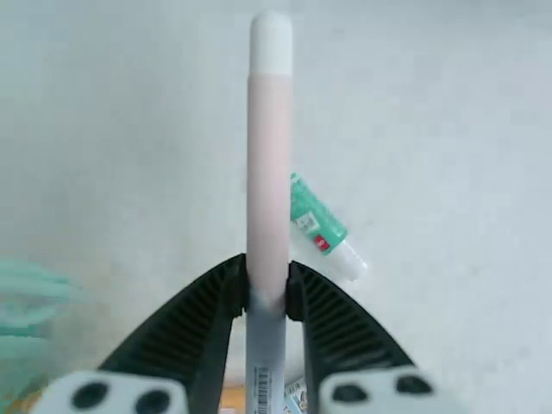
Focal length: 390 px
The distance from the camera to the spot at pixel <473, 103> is 254 mm.
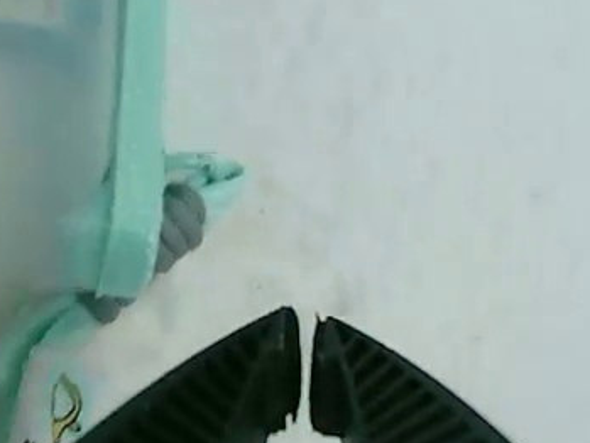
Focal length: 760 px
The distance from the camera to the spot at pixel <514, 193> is 255 mm.
